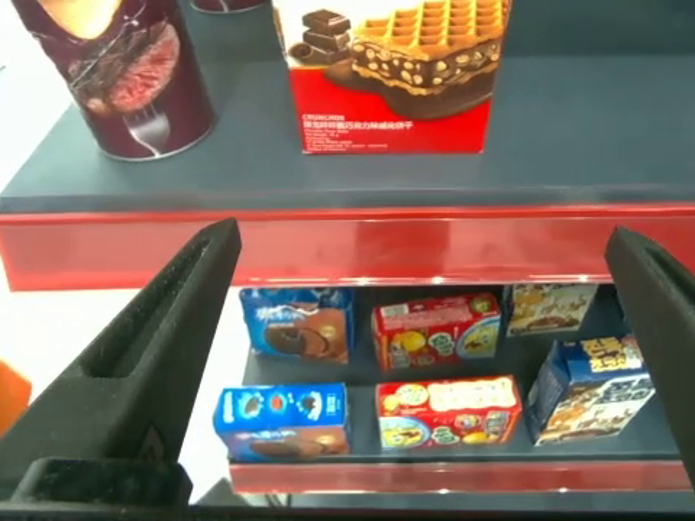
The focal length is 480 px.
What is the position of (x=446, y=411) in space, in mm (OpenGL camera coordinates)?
(102, -155, -474)

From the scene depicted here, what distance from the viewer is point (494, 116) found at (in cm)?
26.8

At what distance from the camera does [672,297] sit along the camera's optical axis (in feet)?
0.306

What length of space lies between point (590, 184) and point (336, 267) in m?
0.133

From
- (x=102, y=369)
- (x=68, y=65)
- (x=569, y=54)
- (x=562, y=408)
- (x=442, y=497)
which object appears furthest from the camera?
(x=442, y=497)

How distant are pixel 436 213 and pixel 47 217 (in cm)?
19.1

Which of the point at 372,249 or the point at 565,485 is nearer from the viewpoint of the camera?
the point at 372,249

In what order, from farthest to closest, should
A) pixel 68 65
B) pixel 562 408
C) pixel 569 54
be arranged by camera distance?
pixel 562 408 > pixel 569 54 > pixel 68 65

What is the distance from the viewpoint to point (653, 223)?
0.223 meters

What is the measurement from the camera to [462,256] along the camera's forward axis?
236 mm

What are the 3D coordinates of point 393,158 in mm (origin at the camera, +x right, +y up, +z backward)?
(24, 54, -249)

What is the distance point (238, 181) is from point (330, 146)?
0.051 meters

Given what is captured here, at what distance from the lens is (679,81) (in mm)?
284

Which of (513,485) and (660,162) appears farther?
(513,485)

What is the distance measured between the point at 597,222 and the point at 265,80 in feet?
0.718

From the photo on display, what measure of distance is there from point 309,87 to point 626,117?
182 mm

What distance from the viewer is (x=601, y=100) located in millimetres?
273

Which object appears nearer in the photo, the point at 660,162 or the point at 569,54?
the point at 660,162

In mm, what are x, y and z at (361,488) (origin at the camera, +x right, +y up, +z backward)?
(17, -265, -545)

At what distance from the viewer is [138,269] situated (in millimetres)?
252

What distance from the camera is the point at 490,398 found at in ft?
1.559

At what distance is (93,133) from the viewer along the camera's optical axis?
0.264 meters

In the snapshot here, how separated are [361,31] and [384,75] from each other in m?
0.023
